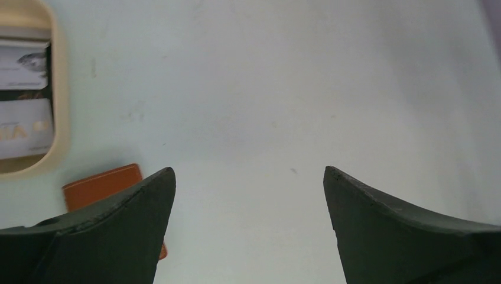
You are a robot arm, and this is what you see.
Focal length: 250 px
**Question:** Which side edge, right or left, would the beige oval tray seen at [23, 13] leave the frame through if it took the shortest horizontal path out?
**Answer:** left

**Question:** Could the gripper sweep through the whole right half of the photo and hit the white VIP card seen at [26, 128]?
**Answer:** no

